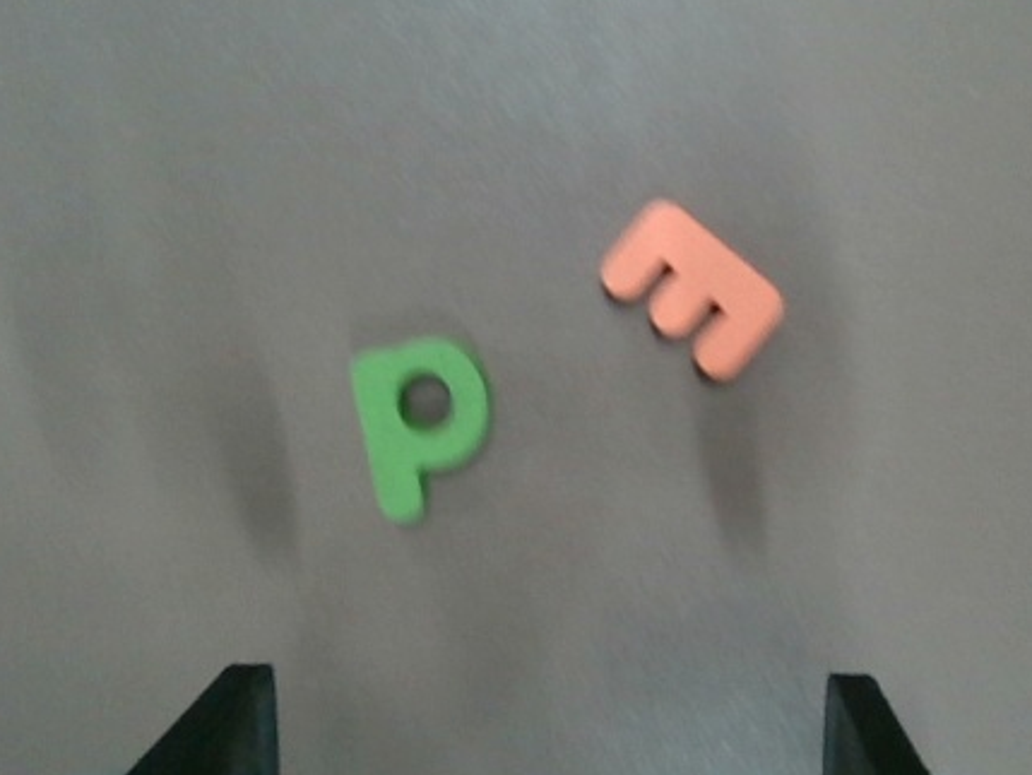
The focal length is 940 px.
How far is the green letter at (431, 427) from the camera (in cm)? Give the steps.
Real size ≈ 2.4 cm
Opposite edges: (367, 441), (489, 415)
Size in pixels = sqrt((489 - 367)^2 + (441 - 415)^2) = 125 px
Depth = focal length * real size / size in pixels = 940 * 2.4 / 125 = 18.0 cm
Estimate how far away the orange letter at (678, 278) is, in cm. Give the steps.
Real size ≈ 3.3 cm
Opposite edges: (623, 232), (758, 345)
Size in pixels = sqrt((758 - 623)^2 + (345 - 232)^2) = 176 px
Depth = focal length * real size / size in pixels = 940 * 3.3 / 176 = 17.6 cm
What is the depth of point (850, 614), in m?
0.189
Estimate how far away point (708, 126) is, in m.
0.179
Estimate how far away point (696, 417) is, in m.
0.184
